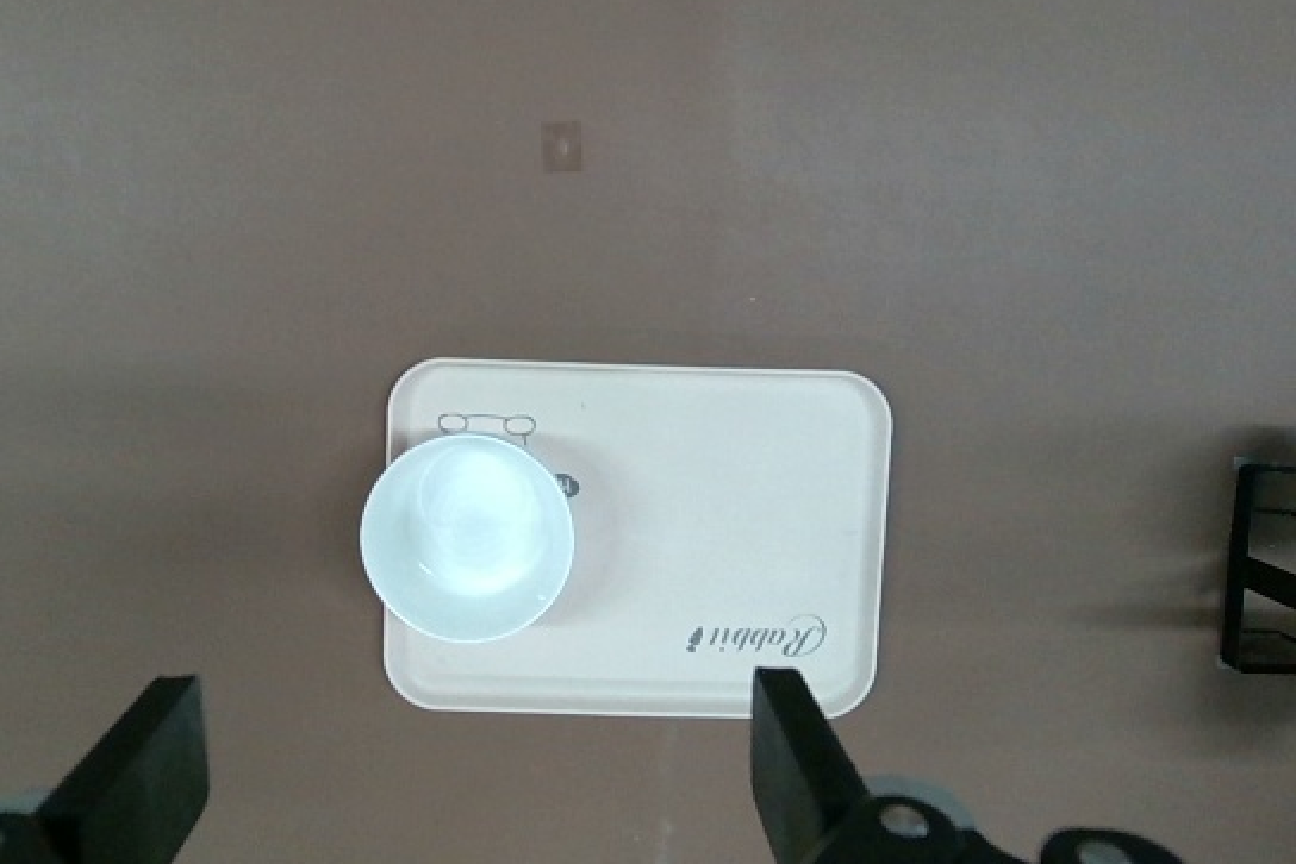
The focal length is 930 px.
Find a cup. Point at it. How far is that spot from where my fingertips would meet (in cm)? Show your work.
Where the fingertips would meet: pixel (483, 690), depth ≈ 16.4 cm
Cup: pixel (468, 534), depth ≈ 55.5 cm
Ahead = object depth - fingertip depth = 55.5 - 16.4 = 39.1 cm
Right of the fingertips ≈ -3.3 cm
Down from the fingertips ≈ 5.4 cm
Distance = sqrt(ahead^2 + right^2 + down^2) = sqrt(39.1^2 + (-3.3)^2 + 5.4^2) = 39.6 cm
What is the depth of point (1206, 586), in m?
0.575
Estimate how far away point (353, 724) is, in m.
0.581
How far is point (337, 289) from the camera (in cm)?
55.9
